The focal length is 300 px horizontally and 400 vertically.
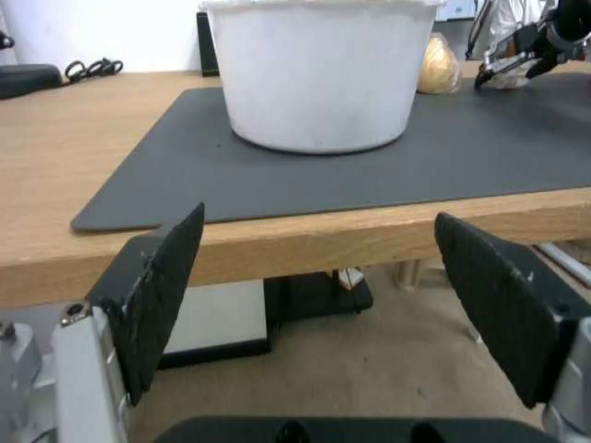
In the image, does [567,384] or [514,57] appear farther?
[514,57]

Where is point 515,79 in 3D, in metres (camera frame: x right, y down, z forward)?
(0.346, -0.171, 0.465)

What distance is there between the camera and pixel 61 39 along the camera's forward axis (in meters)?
0.691

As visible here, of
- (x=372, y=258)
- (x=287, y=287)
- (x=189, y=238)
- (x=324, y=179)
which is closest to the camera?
(x=189, y=238)

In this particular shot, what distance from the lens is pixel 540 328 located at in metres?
0.075

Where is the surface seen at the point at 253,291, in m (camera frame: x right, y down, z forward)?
(-0.144, 0.174, 1.038)

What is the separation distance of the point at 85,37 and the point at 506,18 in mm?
2121

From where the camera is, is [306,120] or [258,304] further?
[258,304]

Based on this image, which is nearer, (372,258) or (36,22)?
(372,258)

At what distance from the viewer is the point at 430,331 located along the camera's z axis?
46.30 inches

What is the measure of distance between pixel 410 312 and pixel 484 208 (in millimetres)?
1150

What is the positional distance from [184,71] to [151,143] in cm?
48.8

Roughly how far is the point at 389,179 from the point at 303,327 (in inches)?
40.62

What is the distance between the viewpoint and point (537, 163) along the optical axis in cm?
24.2

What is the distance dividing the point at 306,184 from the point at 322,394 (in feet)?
2.901

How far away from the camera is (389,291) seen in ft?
4.422

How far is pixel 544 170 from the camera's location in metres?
0.232

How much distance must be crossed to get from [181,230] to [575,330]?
4.51 inches

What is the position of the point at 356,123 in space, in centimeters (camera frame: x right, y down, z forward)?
(5.2, -6.3, 25.1)

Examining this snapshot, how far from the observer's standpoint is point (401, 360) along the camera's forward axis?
1.074m

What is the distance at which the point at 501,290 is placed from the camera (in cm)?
8.8

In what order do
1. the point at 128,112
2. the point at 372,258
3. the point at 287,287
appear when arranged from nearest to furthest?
the point at 372,258 → the point at 128,112 → the point at 287,287

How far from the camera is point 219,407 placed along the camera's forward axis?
95.6cm
